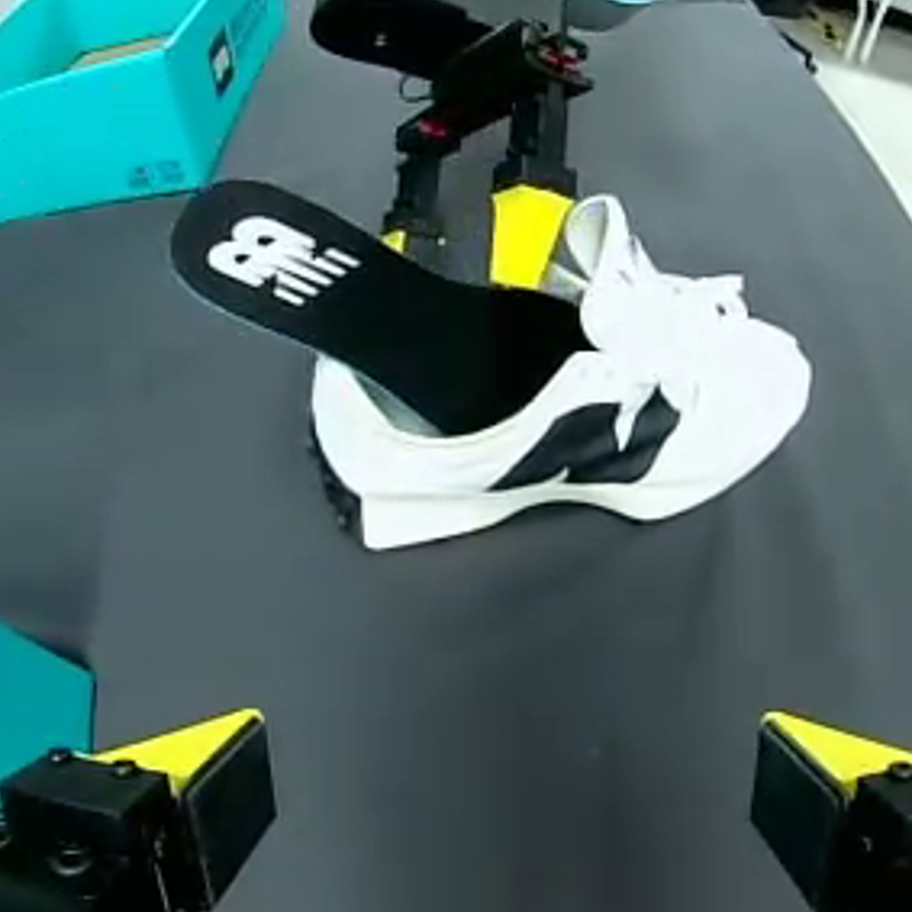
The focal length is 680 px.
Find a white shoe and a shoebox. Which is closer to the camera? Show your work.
White shoe: pixel (691, 388), depth ≈ 34.7 cm
Shoebox: pixel (104, 95), depth ≈ 39.7 cm
Depths: 34.7 < 39.7
Closer to the camera: white shoe
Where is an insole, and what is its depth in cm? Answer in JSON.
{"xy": [462, 352], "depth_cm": 29.3}
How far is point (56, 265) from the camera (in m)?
0.453
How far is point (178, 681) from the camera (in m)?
0.317
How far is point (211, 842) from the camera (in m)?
0.075
